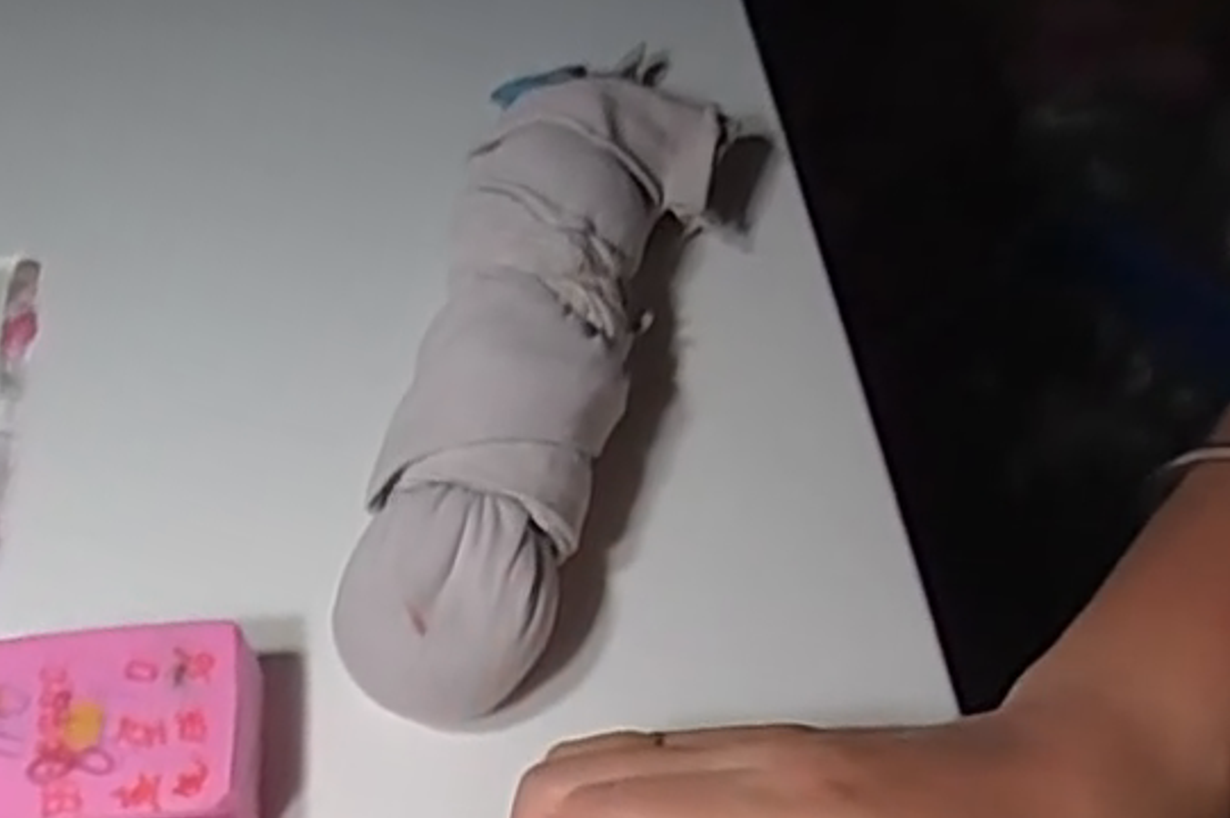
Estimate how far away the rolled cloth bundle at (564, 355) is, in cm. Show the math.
Endpoints: (654, 59), (389, 714)
True span ~ 19.6 cm
Apparent span = sqrt((654 - 389)**2 + (714 - 59)**2) = 707 px
Focal length ~ 1310 px
Distance from the camera = focal length * true span / apparent span = 1310 * 19.6 / 707 = 36.3 cm
